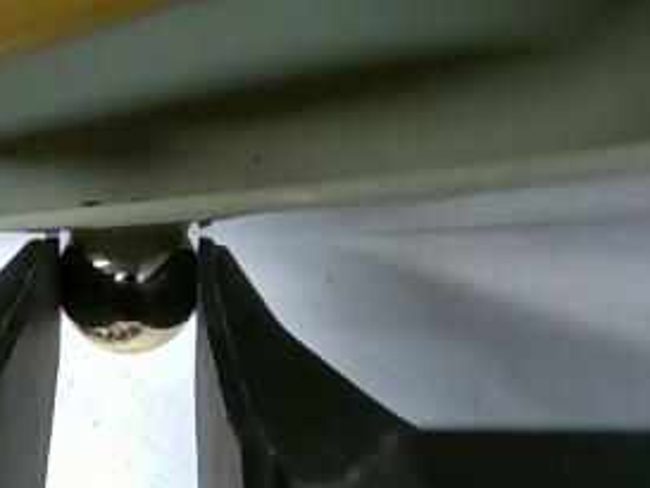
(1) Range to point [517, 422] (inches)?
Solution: 6.7 inches.
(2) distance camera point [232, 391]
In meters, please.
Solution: 0.090 meters.
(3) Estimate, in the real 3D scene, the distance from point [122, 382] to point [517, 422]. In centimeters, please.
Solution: 10.6 centimeters.
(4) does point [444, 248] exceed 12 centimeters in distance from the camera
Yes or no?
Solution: Yes.
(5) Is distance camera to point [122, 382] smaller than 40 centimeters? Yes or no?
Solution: Yes.
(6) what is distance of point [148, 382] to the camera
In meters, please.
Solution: 0.229 meters.
